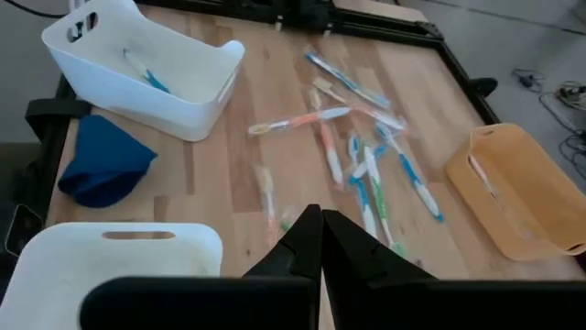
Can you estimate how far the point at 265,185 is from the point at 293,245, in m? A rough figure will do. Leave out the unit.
0.31
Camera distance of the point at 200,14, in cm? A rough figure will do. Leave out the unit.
55
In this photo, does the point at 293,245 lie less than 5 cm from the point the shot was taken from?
No.
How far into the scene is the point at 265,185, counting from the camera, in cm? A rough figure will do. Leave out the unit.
38
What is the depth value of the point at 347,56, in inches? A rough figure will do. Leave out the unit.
24
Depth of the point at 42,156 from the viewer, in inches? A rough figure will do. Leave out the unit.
13
